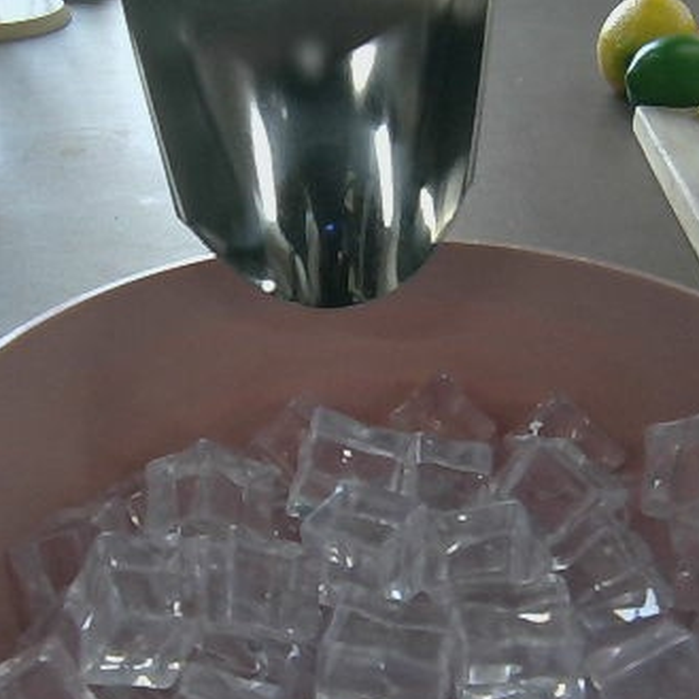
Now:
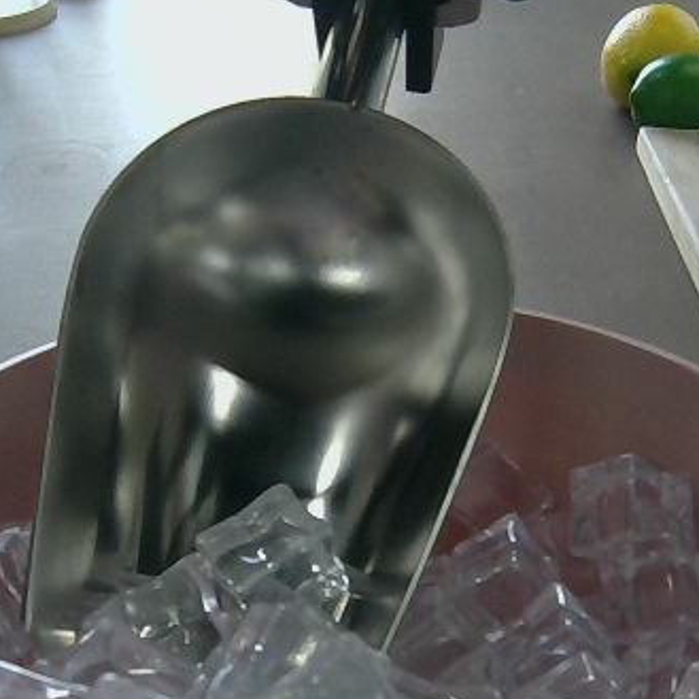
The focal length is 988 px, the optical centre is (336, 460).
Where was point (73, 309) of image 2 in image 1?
moved
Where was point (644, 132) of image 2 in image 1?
[640, 111]
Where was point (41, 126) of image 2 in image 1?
[59, 116]
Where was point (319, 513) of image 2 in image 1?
moved
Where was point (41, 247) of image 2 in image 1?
[63, 219]
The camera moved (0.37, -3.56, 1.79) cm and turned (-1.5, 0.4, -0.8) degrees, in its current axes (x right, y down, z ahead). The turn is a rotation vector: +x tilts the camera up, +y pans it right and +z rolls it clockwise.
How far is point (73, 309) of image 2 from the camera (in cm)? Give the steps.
Match in image 1: it moved, so can't triangulate
Estimated depth ≈ 22.7 cm
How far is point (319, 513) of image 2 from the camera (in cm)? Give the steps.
Match in image 1: it moved, so can't triangulate
Estimated depth ≈ 23.5 cm
